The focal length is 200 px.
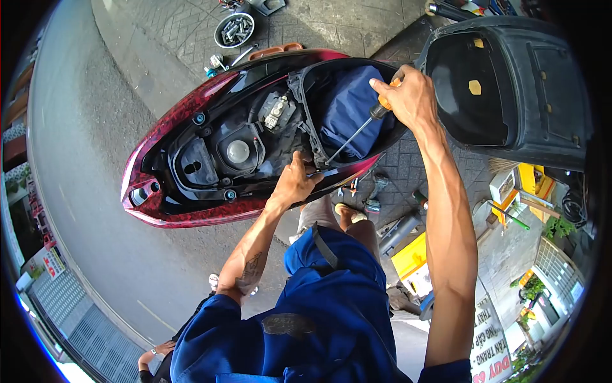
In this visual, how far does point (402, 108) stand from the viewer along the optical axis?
0.243 m

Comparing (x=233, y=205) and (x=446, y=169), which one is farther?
(x=233, y=205)

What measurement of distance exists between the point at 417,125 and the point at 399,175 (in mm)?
1128

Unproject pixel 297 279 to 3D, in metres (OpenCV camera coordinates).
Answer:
(-0.006, 0.212, 0.408)

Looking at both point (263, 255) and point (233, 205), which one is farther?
point (233, 205)

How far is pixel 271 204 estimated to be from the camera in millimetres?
374

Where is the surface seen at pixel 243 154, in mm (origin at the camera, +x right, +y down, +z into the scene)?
(-138, -75, 460)

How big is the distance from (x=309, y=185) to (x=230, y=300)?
272 mm

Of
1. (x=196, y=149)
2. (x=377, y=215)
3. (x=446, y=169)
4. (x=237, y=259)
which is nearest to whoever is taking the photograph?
(x=446, y=169)

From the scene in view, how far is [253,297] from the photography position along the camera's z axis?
1.771 meters

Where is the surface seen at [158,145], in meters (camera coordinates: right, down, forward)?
(-0.372, -0.105, 0.412)

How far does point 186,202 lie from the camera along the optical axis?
450mm

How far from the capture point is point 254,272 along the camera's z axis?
377 millimetres

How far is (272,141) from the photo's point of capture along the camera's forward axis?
19.63 inches

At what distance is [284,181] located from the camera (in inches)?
15.45

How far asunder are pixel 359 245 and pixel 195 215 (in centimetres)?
43.3

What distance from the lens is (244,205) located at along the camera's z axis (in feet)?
1.491

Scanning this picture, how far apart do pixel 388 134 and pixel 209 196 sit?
547mm

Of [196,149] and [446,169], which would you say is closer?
[446,169]

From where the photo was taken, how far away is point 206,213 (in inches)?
16.92

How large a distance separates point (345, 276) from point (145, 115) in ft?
6.465

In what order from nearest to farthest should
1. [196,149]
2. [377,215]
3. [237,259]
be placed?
[237,259]
[196,149]
[377,215]

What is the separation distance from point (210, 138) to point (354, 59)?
0.496 m
